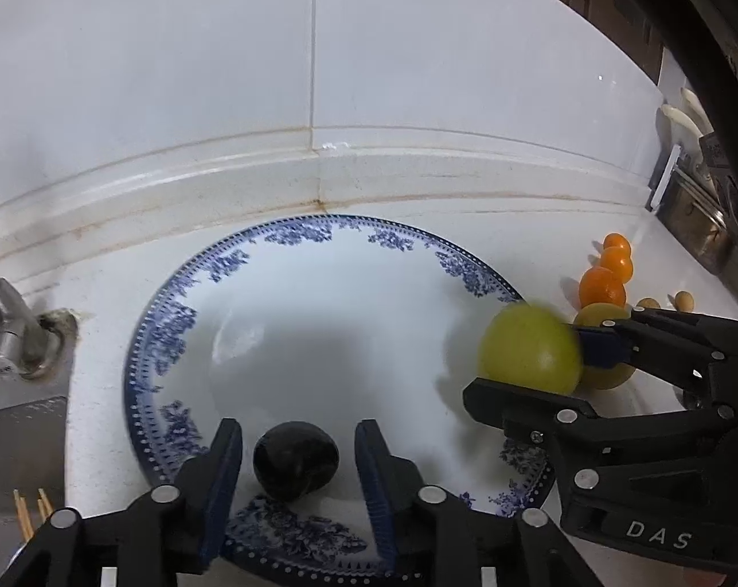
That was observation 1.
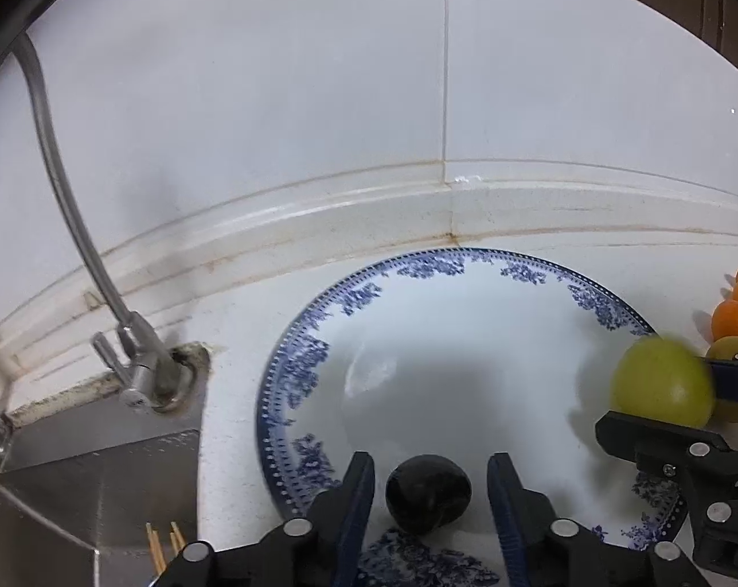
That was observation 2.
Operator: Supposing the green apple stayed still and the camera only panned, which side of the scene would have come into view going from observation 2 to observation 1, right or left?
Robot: Right
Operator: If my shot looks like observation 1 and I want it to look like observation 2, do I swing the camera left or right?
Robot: Left
